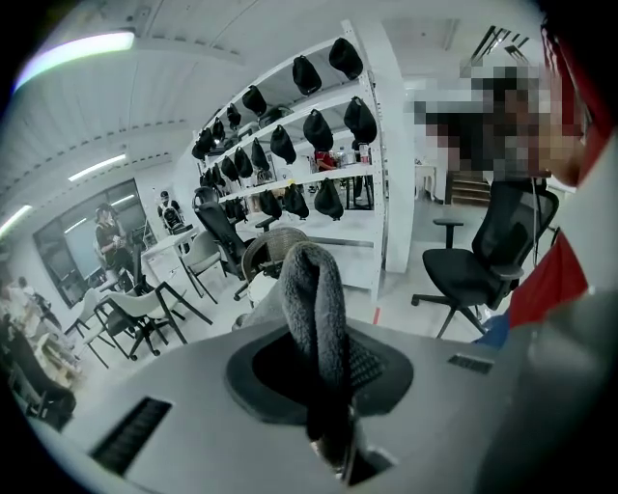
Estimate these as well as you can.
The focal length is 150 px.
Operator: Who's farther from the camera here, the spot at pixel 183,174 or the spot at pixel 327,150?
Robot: spot at pixel 183,174
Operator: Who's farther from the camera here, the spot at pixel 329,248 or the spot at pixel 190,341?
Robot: spot at pixel 329,248
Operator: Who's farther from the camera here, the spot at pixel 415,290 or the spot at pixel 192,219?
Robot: spot at pixel 192,219
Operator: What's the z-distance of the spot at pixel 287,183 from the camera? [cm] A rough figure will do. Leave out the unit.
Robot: 101
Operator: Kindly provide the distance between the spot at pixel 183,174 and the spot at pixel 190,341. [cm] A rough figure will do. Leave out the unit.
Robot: 426
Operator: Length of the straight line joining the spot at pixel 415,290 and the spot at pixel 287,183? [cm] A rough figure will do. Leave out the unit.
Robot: 141
